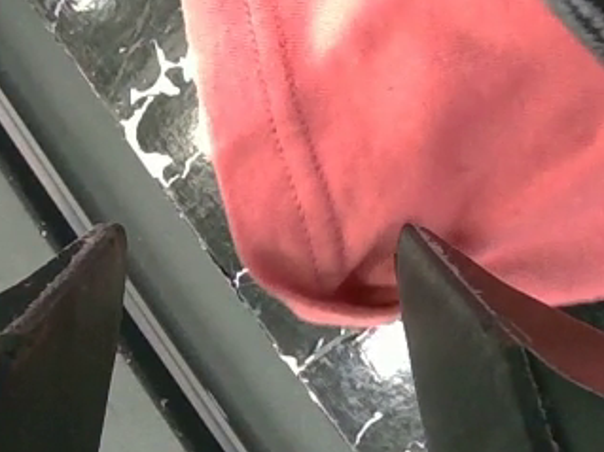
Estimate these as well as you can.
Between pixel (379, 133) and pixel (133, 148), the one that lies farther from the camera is pixel (133, 148).
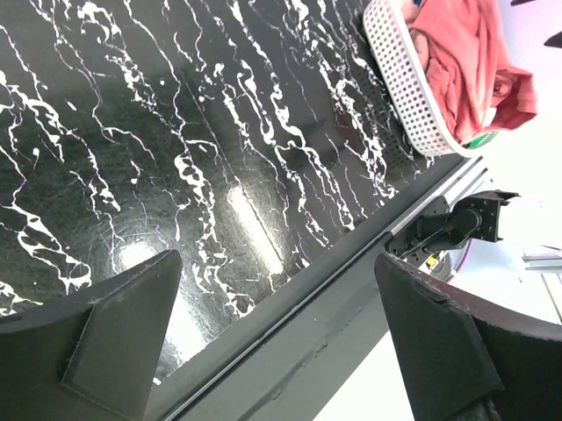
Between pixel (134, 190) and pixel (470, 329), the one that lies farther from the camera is pixel (134, 190).
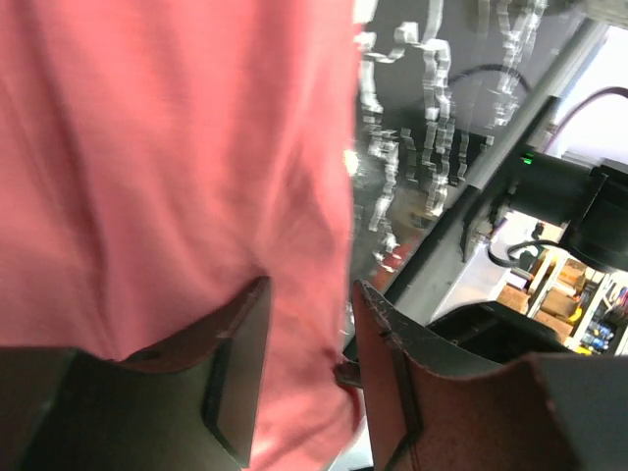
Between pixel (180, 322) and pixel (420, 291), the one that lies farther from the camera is pixel (420, 291).
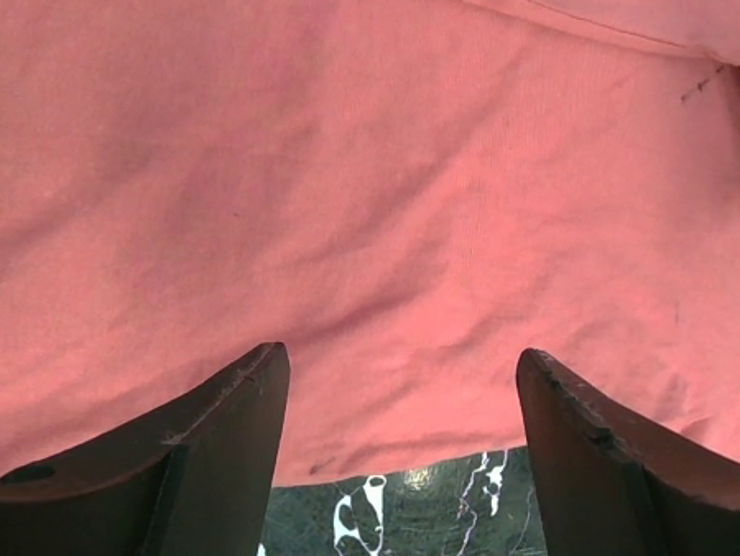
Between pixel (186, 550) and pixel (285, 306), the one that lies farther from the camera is pixel (285, 306).
